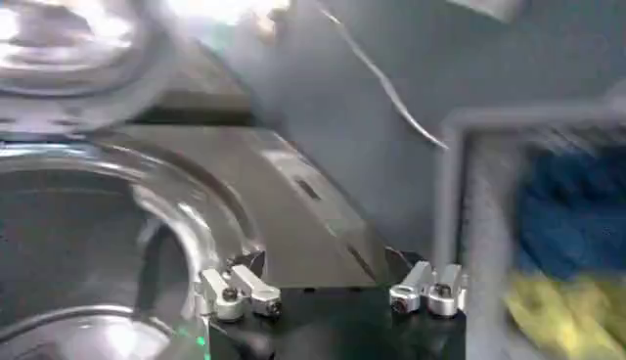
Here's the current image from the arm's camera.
please estimate depth for pixel (473, 63)
Answer in m.
0.401 m
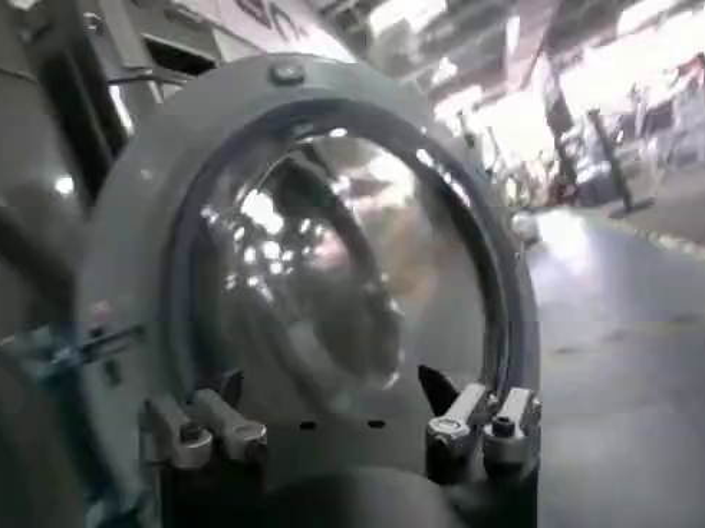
please estimate depth for pixel (96, 124)
Answer in m.
0.497 m
